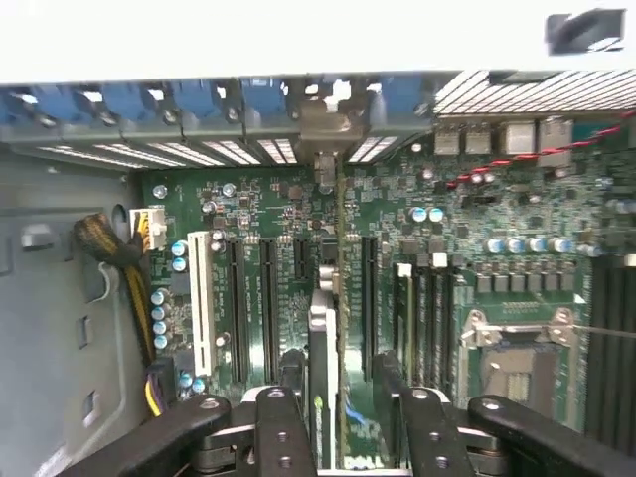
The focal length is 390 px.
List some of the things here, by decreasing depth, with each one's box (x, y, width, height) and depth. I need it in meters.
black RAM slot: [228, 239, 21, 144], 0.243 m
black RAM slot: [423, 268, 14, 120], 0.243 m
black RAM slot: [439, 267, 16, 134], 0.242 m
black RAM slot: [585, 256, 24, 183], 0.241 m
blue capacitor: [192, 378, 14, 16], 0.241 m
blue capacitor: [179, 373, 14, 15], 0.240 m
blue capacitor: [154, 335, 14, 15], 0.237 m
green computer motherboard: [142, 135, 494, 333], 0.236 m
blue capacitor: [153, 321, 14, 14], 0.236 m
blue capacitor: [527, 238, 21, 15], 0.234 m
blue capacitor: [507, 238, 18, 15], 0.234 m
black RAM slot: [259, 238, 21, 146], 0.234 m
blue capacitor: [484, 238, 20, 15], 0.234 m
blue capacitor: [172, 257, 15, 15], 0.233 m
blue capacitor: [171, 240, 16, 17], 0.232 m
black RAM slot: [362, 238, 16, 143], 0.231 m
black RAM slot: [293, 238, 16, 42], 0.231 m
white expansion slot: [187, 232, 29, 144], 0.227 m
red wire: [447, 109, 189, 80], 0.220 m
black and yellow cable: [74, 214, 81, 153], 0.171 m

